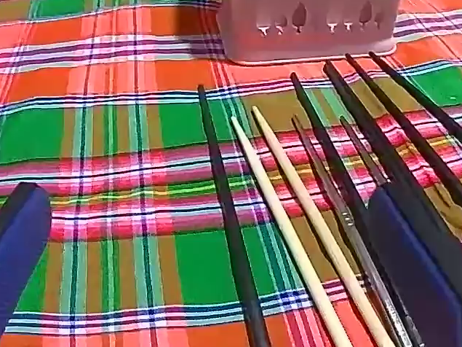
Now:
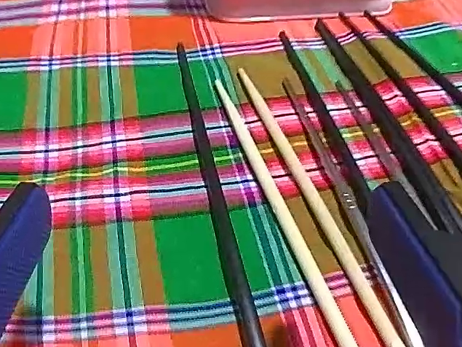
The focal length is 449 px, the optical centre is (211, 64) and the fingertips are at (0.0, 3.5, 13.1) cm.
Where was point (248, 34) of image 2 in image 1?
[262, 76]
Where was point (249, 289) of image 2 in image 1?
[256, 293]
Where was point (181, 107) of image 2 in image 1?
[201, 140]
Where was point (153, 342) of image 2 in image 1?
[171, 336]
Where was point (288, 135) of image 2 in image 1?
[295, 163]
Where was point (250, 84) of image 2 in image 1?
[262, 119]
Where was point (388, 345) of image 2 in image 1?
[379, 344]
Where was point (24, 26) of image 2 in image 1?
[59, 68]
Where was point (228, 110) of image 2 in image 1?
[242, 142]
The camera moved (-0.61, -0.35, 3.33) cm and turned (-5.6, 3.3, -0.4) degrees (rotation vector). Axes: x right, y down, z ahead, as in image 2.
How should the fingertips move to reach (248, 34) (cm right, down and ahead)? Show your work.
Same point in image 1: (262, 76)
Lens distortion: small
Corrected for the turn = (262, 76) rotated by (5.6, -3.3, 0.4) degrees = (236, 32)
Disparity in x = 236 - 248 = -12 px
Pixels from centre = 236 - 211 = 25 px
Depth = (focal length · move right - pixels from centre · move ahead) / disparity = (449 · (-0.61) - 25 · 3.33) / (-12) = (-273.89 - 83.25) / (-12) = -357.14 / (-12) = 29.8 cm
Right of the camera = (x - centre x) · depth / focal length = (248 - 211) · 29.8 / 449 = 2.5 cm
Down from the camera = (y - centre y) · depth / focal length = (34 - 64) · 29.8 / 449 = -2.0 cm
Offset = (right, down, depth) - fingertips = (2.5, -2.0, 29.8) - (0.0, 3.5, 13.1) = (2.5, -5.5, 16.7) cm
Between the fingers? no
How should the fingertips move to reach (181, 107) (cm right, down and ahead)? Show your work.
Same point in image 1: (201, 140)
Lens distortion: too large to triangulate
Depth ≈ 24.6 cm
Right of the camera = (x - centre x) · depth / focal length = (181 - 211) · 24.6 / 449 = -1.6 cm
Down from the camera = (y - centre y) · depth / focal length = (107 - 64) · 24.6 / 449 = 2.4 cm
Offset = (right, down, depth) - fingertips = (-1.6, 2.4, 24.6) - (0.0, 3.5, 13.1) = (-1.6, -1.1, 11.5) cm
Between the fingers? no
